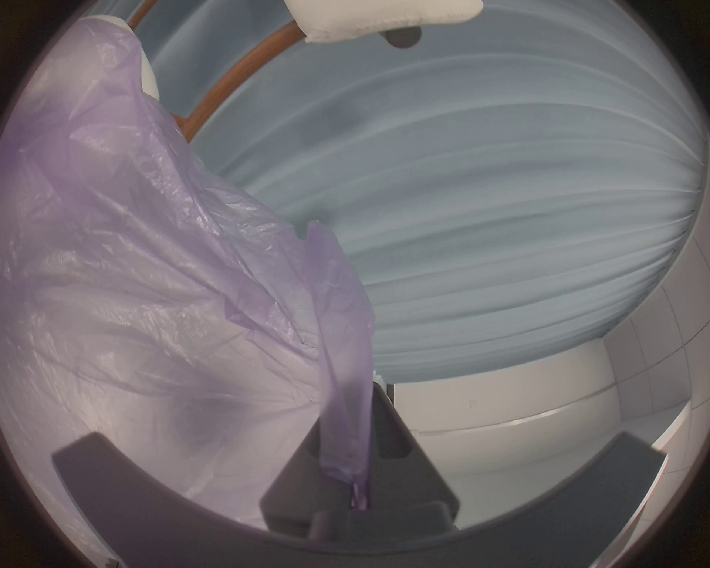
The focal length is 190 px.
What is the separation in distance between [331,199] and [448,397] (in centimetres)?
222.4

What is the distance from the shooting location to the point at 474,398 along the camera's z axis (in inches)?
64.77

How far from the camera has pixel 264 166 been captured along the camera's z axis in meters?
0.348

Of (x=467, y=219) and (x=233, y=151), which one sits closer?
(x=233, y=151)

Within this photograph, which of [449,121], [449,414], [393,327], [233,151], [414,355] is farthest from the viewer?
[449,414]

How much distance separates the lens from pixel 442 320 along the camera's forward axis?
2.800 ft

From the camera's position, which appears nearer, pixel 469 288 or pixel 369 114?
pixel 369 114

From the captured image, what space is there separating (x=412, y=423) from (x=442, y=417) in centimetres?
33.3

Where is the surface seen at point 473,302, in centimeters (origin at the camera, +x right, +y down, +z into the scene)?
(50.4, 7.8, 73.6)

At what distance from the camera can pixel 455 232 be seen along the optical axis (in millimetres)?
524

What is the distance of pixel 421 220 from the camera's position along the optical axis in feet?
1.348

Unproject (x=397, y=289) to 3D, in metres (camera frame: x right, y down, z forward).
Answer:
(0.163, 0.020, 0.730)

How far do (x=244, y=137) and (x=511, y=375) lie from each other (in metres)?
2.635

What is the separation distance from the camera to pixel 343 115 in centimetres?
27.7

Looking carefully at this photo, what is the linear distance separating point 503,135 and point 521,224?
280mm

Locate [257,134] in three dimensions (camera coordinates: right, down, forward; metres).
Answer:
(-0.222, -0.341, 0.333)

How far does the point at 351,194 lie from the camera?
45.4 cm

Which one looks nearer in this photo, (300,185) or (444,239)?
(300,185)

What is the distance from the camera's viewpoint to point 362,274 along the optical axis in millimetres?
635

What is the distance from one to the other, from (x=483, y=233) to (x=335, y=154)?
460 mm

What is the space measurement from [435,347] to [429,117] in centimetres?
114.5

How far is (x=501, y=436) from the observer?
4.318ft

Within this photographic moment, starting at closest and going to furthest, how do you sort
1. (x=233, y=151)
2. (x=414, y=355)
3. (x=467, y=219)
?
(x=233, y=151) → (x=467, y=219) → (x=414, y=355)
